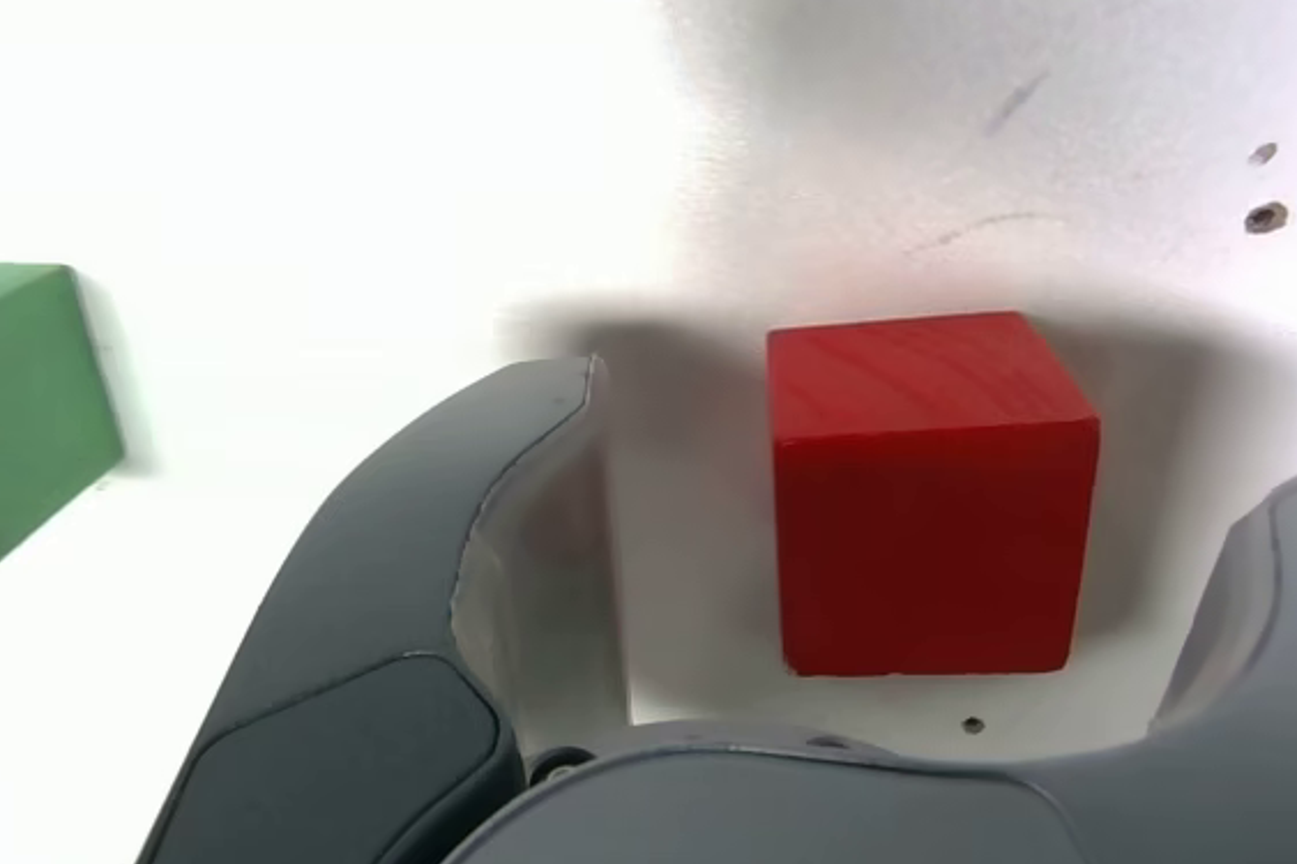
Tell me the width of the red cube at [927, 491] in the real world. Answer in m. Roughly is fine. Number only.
0.04

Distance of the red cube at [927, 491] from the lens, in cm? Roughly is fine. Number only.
11

